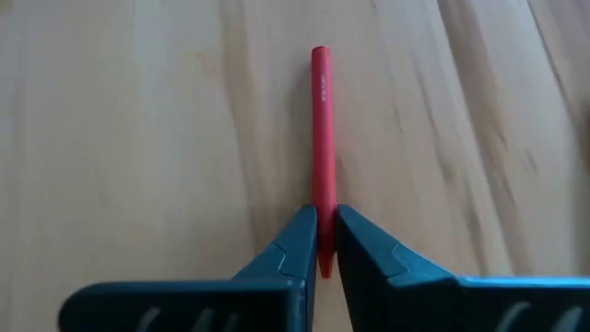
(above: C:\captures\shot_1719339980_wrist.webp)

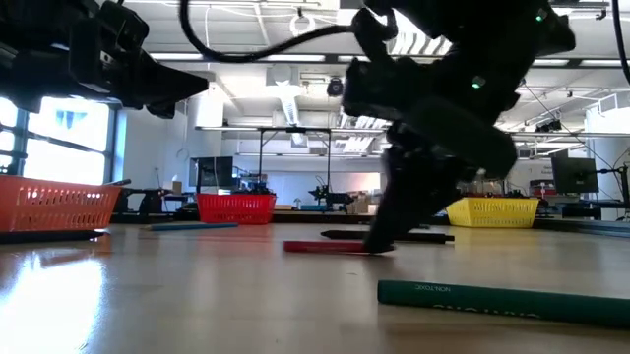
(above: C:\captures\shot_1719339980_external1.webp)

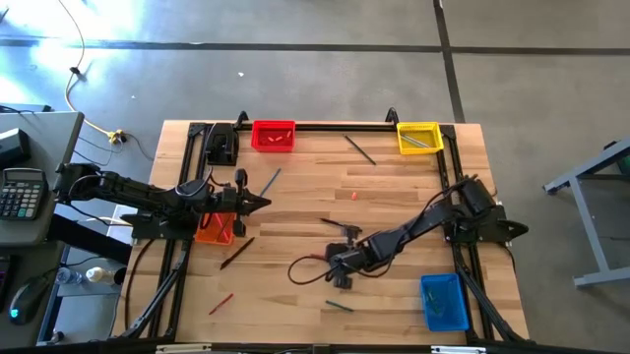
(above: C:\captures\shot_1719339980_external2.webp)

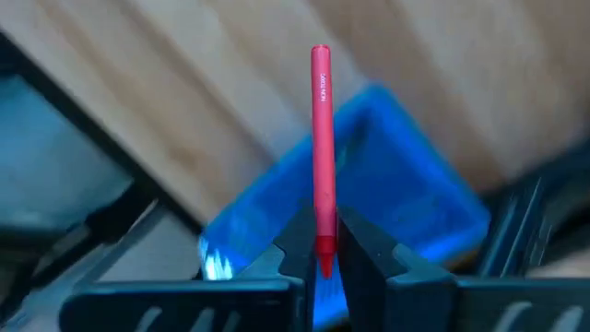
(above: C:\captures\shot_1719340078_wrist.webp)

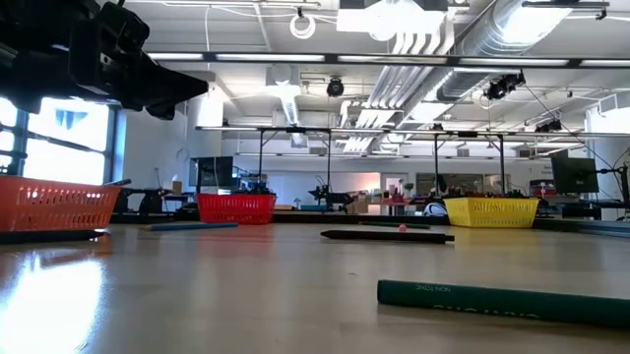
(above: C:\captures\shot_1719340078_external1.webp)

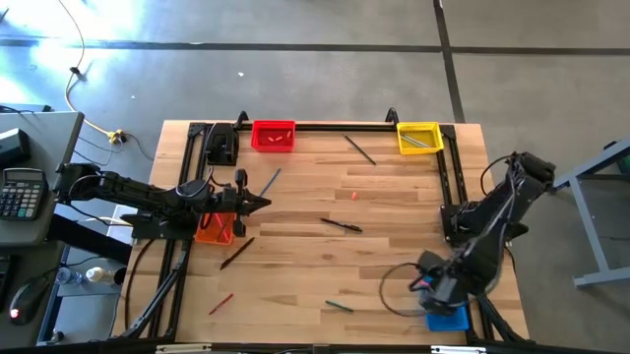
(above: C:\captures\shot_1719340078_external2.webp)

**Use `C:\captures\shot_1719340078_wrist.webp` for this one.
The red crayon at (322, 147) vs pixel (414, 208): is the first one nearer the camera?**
yes

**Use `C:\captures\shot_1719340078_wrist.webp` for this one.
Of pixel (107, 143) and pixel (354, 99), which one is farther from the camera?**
pixel (107, 143)

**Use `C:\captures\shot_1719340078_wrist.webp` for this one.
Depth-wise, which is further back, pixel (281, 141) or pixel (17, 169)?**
pixel (17, 169)

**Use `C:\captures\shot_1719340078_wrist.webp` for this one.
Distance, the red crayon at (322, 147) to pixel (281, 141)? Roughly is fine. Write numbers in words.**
thirteen centimetres

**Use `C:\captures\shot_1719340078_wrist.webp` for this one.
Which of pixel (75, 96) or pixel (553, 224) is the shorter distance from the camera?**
pixel (553, 224)

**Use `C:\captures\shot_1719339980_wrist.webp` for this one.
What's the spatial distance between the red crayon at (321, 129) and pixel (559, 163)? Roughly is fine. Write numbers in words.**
ten centimetres

